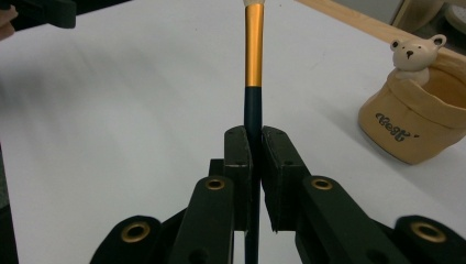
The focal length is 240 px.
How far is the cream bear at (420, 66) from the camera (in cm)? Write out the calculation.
Actual size ~ 3.6 cm
Endpoints: (417, 39), (423, 85)
Apparent size = sqrt((423 - 417)**2 + (85 - 39)**2) = 46 px
Depth = focal length * actual size / apparent size = 240 * 3.6 / 46 = 18.8 cm
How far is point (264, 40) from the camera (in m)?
0.37
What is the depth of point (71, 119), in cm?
27.6
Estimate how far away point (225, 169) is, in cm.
7.2
